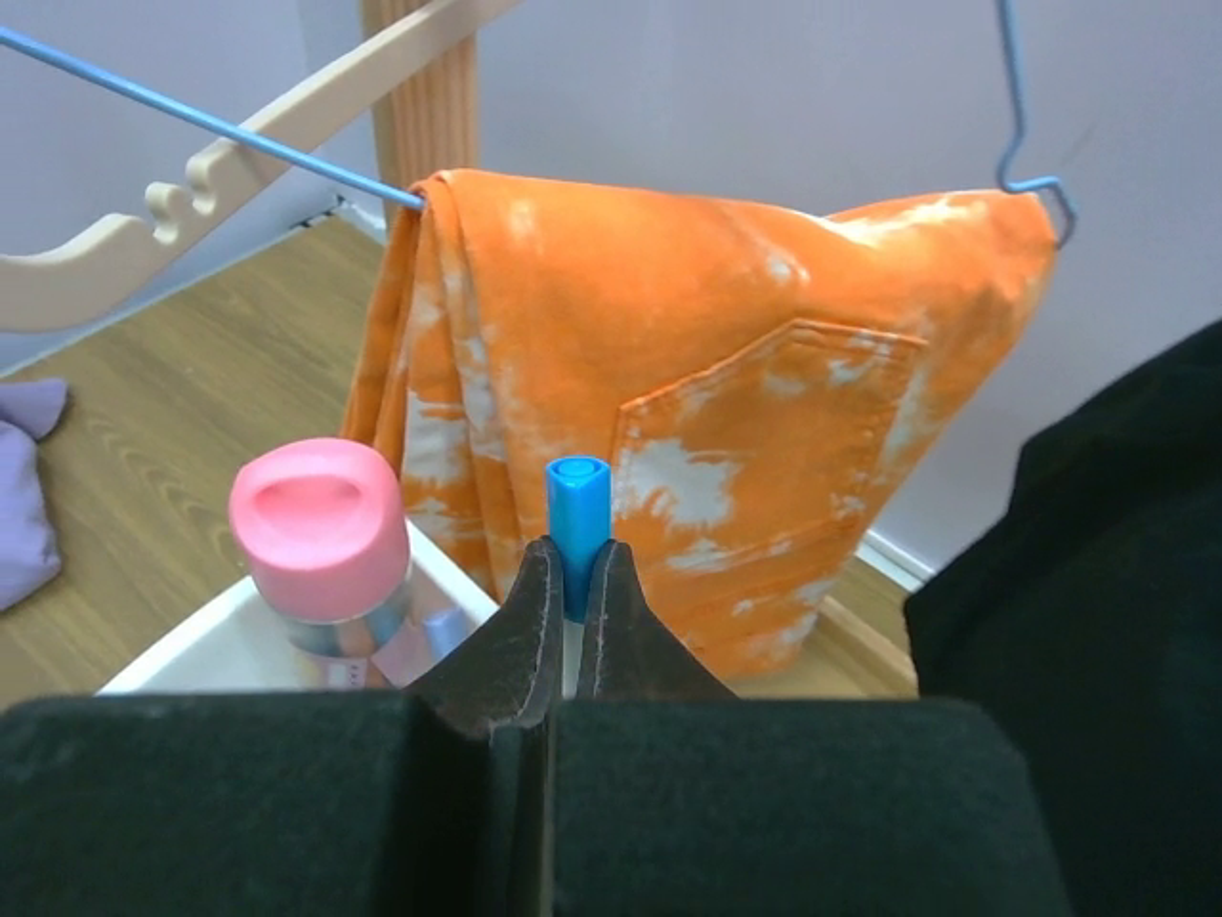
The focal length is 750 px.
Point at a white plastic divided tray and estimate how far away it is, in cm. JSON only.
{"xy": [231, 648], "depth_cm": 25.1}
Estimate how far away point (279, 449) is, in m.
0.190
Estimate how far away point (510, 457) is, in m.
0.268
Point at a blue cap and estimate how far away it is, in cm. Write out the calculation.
Position in the image: (579, 478)
Edges: (552, 539), (608, 539)
Apparent size = 608 - 552 = 56 px
Actual size ≈ 1.0 cm
Depth = focal length * actual size / apparent size = 750 * 1.0 / 56 = 13.4 cm
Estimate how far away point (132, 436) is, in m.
0.588
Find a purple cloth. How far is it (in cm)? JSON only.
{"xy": [31, 405], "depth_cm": 56.2}
